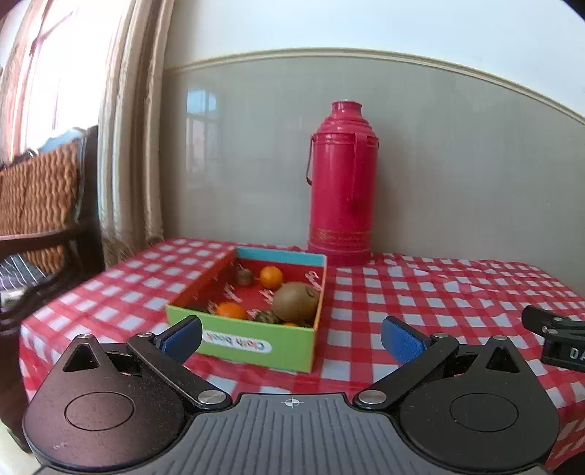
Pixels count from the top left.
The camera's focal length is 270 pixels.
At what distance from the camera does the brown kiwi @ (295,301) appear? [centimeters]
29.5
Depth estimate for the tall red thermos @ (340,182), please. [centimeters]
52.2
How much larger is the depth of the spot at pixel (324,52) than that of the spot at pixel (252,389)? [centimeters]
33.7
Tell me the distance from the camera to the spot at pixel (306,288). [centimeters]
30.5
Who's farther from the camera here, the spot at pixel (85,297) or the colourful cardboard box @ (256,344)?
spot at pixel (85,297)
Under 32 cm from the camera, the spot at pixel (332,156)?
No
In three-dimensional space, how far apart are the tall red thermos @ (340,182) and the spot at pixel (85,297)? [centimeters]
52.0
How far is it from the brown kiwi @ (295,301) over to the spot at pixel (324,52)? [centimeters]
65.2
